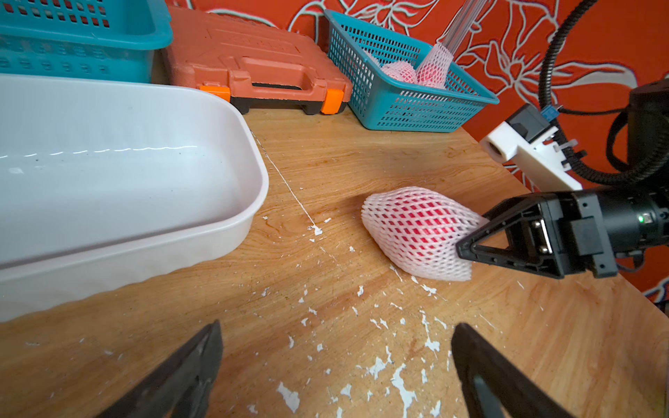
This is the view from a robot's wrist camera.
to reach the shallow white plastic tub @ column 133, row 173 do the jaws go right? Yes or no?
No

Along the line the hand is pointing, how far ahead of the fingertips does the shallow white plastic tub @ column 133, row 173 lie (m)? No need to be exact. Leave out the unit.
0.15

